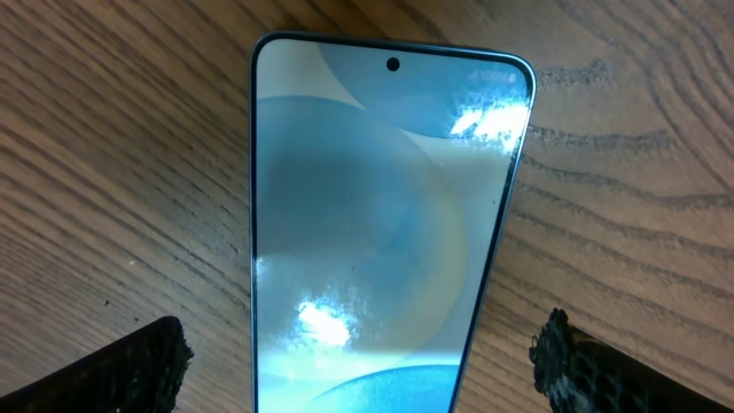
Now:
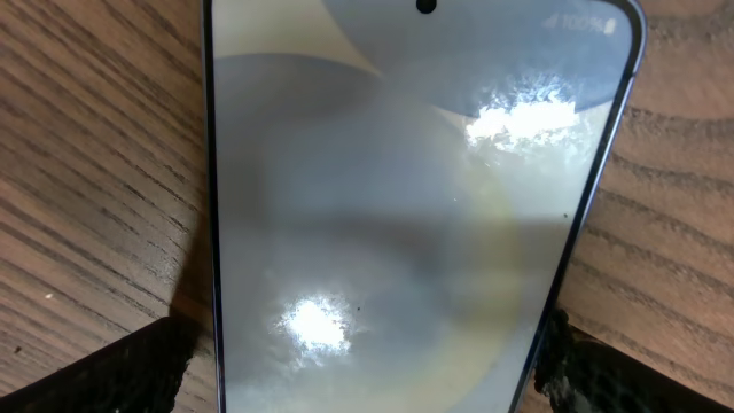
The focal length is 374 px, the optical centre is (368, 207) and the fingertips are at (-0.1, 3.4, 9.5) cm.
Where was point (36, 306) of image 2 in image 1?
[122, 270]
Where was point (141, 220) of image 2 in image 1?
[200, 207]
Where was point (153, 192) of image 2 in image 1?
[209, 187]
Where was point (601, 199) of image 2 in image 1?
[525, 191]
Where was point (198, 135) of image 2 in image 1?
[242, 149]
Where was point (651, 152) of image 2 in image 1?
[558, 158]
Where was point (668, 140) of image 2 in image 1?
[568, 150]
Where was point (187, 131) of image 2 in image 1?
[234, 145]
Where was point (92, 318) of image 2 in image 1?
[161, 279]
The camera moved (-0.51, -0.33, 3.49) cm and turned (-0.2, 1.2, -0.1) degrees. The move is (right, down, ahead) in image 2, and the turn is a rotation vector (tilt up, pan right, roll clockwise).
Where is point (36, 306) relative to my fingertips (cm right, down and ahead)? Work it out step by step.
Same point in image 1: (122, 270)
Lens distortion: small
Without the rotation = (122, 270) rotated by (0.2, -1.2, 0.1) degrees = (111, 269)
Shift in x = 111 - 36 = 75 px
Pixels from centre = 111 - 368 = -257 px
Depth = (focal length * move right - pixels from centre * move ahead) / shift = (374 * (-0.51) - (-257) * 3.49) / 75 = (-190.74 - (-896.93)) / 75 = 706.19 / 75 = 9.4 cm
Right of the camera = (x - centre x) * depth / focal length = (36 - 368) * 9.4 / 374 = -8.3 cm
Down from the camera = (y - centre y) * depth / focal length = (306 - 207) * 9.4 / 374 = 2.5 cm
Offset = (right, down, depth) - fingertips = (-8.3, 2.5, 9.4) - (-0.1, 3.4, 9.5) = (-8.2, -0.9, -0.1) cm
Would closing now pinch that exact spot? no
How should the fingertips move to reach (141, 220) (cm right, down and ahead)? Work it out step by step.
Same point in image 1: (200, 207)
Lens distortion: small
Without the rotation = (200, 207) rotated by (0.2, -1.2, 0.1) degrees = (190, 205)
Shift in x = 190 - 141 = 49 px
Pixels from centre = 190 - 368 = -178 px
Depth = (focal length * move right - pixels from centre * move ahead) / shift = (374 * (-0.51) - (-178) * 3.49) / 49 = (-190.74 - (-621.22)) / 49 = 430.48 / 49 = 8.8 cm
Right of the camera = (x - centre x) * depth / focal length = (141 - 368) * 8.8 / 374 = -5.3 cm
Down from the camera = (y - centre y) * depth / focal length = (220 - 207) * 8.8 / 374 = 0.3 cm
Offset = (right, down, depth) - fingertips = (-5.3, 0.3, 8.8) - (-0.1, 3.4, 9.5) = (-5.2, -3.1, -0.7) cm
Would closing now pinch that exact spot? no
